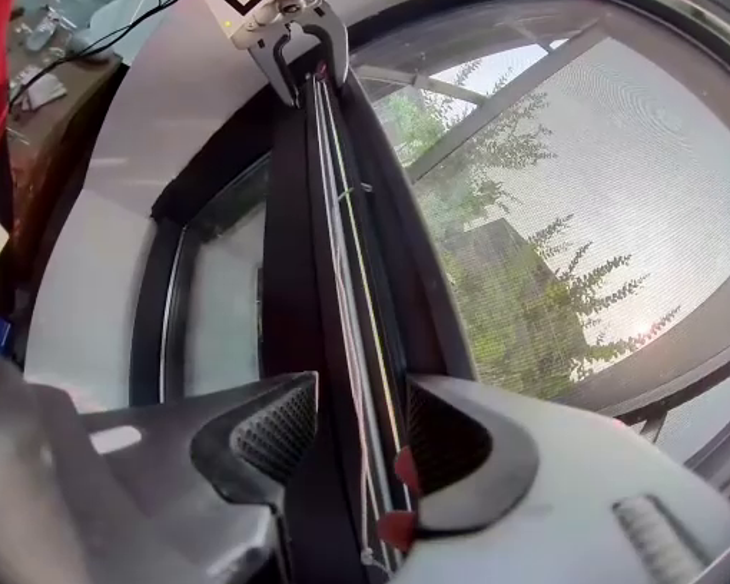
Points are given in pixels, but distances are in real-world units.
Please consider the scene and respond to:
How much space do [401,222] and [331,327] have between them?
7.1cm

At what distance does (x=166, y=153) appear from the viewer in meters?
0.364

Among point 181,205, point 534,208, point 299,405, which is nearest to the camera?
point 299,405

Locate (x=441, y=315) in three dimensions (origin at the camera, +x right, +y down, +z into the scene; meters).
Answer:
(0.038, 0.012, 0.107)

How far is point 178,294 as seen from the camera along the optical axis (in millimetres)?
547

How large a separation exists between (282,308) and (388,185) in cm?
12.4

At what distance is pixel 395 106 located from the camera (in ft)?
1.271

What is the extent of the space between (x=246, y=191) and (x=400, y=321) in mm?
608

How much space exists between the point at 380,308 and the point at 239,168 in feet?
1.879

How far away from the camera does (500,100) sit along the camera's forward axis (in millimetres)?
354

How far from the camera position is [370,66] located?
283mm

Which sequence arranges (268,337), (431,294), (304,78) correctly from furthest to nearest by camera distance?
(304,78) → (268,337) → (431,294)

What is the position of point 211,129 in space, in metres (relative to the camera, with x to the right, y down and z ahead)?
(-0.350, -0.359, 0.347)

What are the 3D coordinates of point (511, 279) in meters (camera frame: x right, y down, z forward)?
(0.291, -0.019, 0.388)

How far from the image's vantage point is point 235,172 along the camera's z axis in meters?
0.464

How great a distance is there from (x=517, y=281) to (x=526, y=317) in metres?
0.071

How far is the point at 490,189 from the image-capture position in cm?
41.7

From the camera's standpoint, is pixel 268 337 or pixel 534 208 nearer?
pixel 268 337

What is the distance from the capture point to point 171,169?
40.5 cm

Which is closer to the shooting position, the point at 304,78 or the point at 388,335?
the point at 388,335

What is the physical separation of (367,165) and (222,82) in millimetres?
452

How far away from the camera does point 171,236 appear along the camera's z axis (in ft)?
1.832

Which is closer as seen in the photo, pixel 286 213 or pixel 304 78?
pixel 286 213
